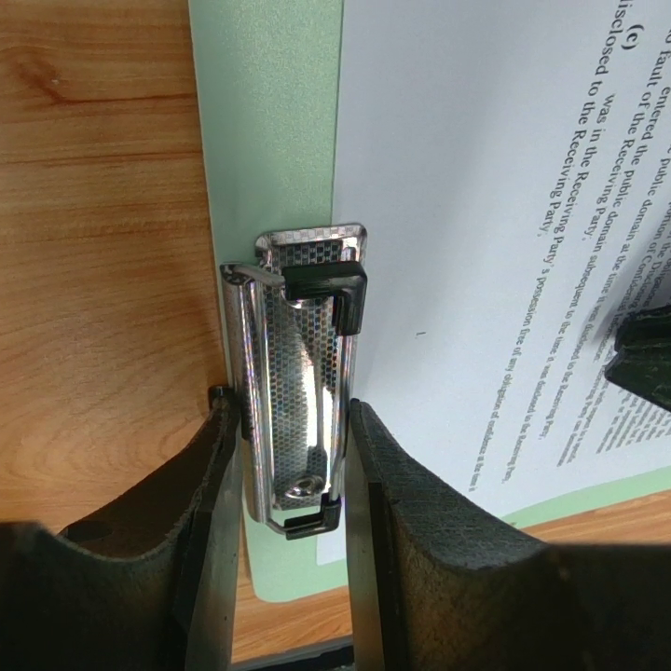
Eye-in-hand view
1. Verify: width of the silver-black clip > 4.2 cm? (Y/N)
N
